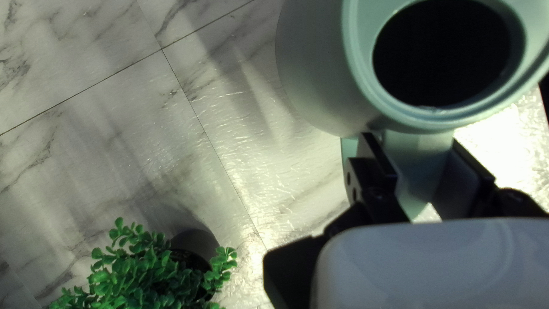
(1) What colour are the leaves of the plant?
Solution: The leaves are green.
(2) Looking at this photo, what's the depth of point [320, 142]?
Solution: Roughly 312mm.
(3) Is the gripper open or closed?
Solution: The gripper's jaws are partly open, with part of a pale green object between them.
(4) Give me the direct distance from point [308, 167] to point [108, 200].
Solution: Roughly 225mm.
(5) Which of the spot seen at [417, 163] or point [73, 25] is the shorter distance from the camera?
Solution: The spot seen at [417, 163].
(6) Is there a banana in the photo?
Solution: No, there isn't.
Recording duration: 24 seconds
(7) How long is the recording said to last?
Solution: The recording lasts 24 seconds.
